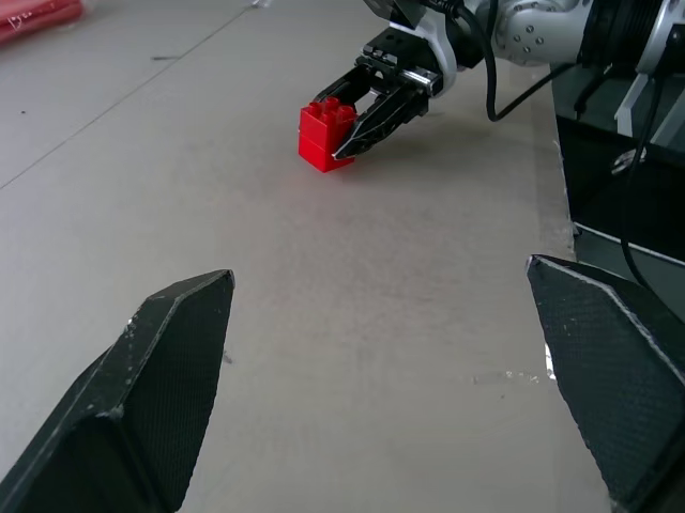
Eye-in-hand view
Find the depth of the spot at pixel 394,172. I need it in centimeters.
About 32.4 cm.

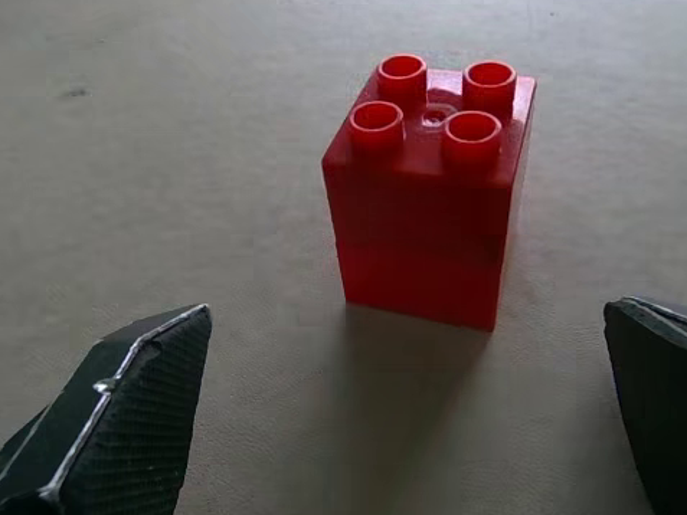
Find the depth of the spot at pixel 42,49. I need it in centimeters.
About 21.3 cm.

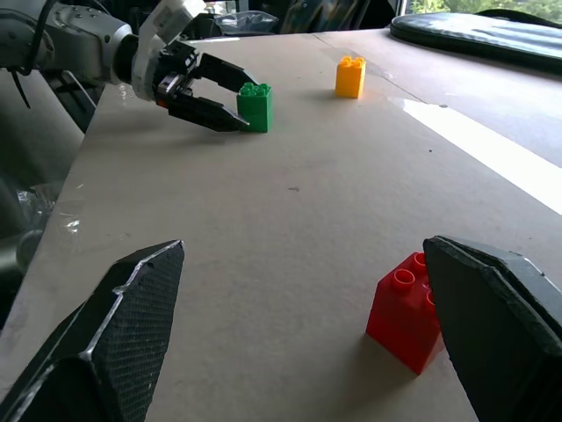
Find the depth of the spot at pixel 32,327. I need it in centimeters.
About 17.4 cm.

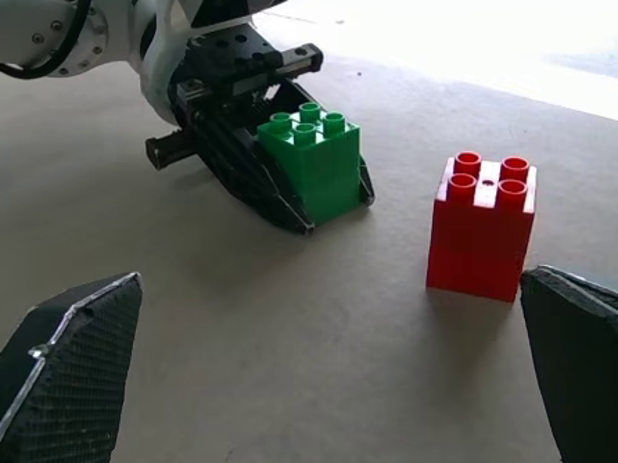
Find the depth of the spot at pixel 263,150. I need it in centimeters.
About 23.4 cm.

